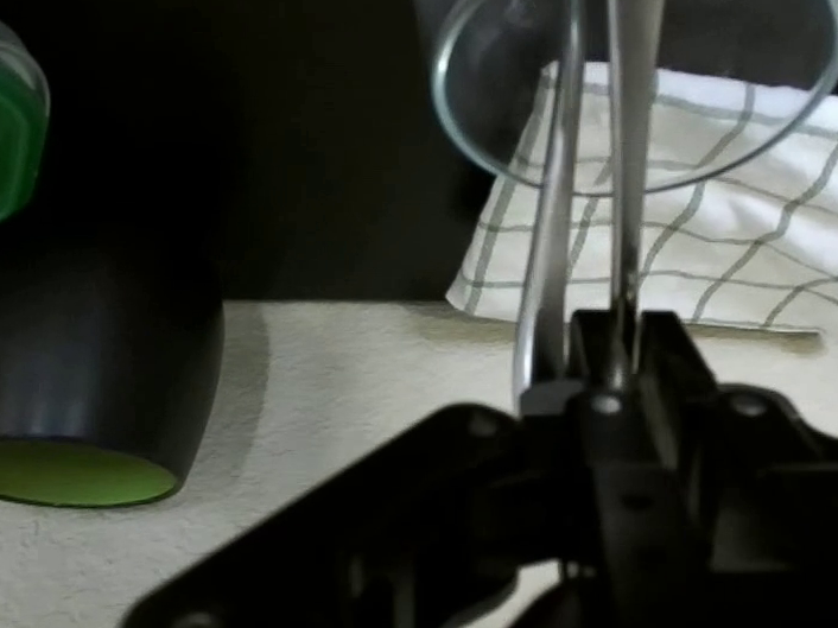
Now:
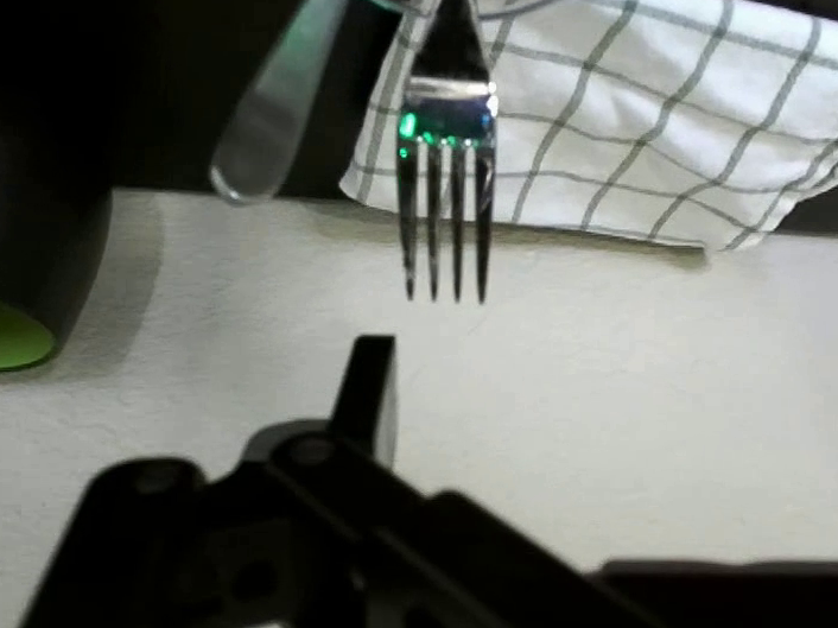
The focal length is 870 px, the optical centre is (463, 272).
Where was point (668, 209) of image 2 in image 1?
[784, 300]
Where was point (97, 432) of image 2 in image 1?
hidden
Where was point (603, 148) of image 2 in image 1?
[718, 249]
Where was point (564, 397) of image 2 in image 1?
hidden
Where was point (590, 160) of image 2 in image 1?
[704, 260]
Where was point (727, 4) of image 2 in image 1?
out of view
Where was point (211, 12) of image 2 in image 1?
[320, 144]
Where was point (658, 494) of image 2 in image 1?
hidden
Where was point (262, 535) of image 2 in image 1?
on the gripper
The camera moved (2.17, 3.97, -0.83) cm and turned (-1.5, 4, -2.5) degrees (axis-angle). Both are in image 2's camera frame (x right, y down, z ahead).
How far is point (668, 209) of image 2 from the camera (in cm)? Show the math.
Same point in image 1: (784, 300)
Lens distortion: small
Without the rotation = (784, 300) rotated by (1.5, -4, 2.5) degrees = (715, 289)
Parallax in y = 289 - 209 = 80 px
Pixels from centre = 289 - 272 = 17 px
Depth = (focal length · move down - pixels from centre · move ahead) / parallax = (870 · 3.97 - 17 · (-0.83)) / 80 = (3453.9 - (-14.11)) / 80 = 3468.01 / 80 = 43.4 cm
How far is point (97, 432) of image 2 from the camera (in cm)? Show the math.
Same point in image 1: hidden, so can't triangulate
Depth by eye ≈ 38.7 cm
